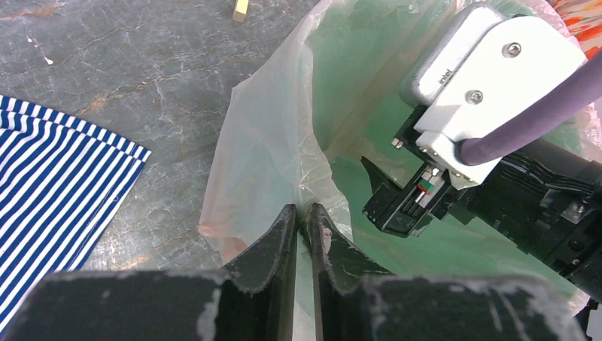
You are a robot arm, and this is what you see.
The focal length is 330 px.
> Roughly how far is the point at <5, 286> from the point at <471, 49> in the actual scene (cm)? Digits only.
40.3
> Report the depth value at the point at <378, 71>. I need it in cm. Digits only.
22.4
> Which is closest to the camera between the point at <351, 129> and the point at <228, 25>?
point at <351, 129>
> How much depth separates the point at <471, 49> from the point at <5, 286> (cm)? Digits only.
18.2
